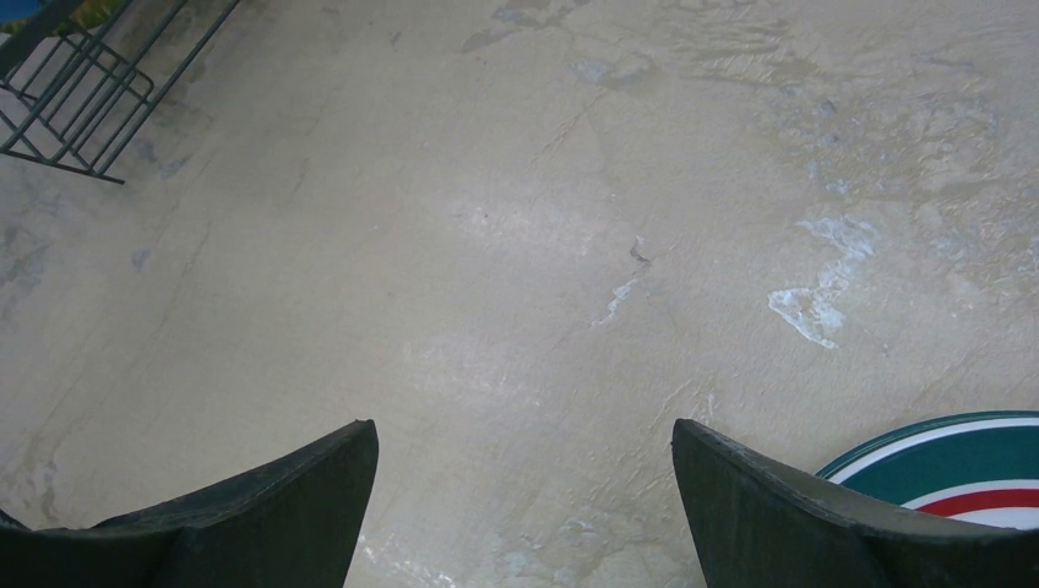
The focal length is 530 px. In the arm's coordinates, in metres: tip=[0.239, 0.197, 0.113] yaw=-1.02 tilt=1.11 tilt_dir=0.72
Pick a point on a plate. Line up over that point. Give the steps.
Plate: at (950, 466)
Where the gripper would land: (597, 455)
Gap right in the picture ≈ 0.124 m
Gap up in the picture ≈ -0.009 m
Picture right, in the arm's axes = (cos(yaw), sin(yaw)) = (cos(-1.02), sin(-1.02)) = (0.523, -0.852)
Picture up, in the arm's axes = (-sin(yaw), cos(yaw)) = (0.852, 0.523)
Move = gap right · picture right + gap up · picture up = 0.124 · (0.523, -0.852) + (-0.009) · (0.852, 0.523) = (0.057, -0.110) m
Target = tip + move = (0.239, 0.197) + (0.057, -0.110) = (0.296, 0.087) m
Length of the move = √(0.057² + (-0.110)²) = 0.124 m
Lined up before moving (within 0.02 m)? 0.124 ≥ 0.02, so no
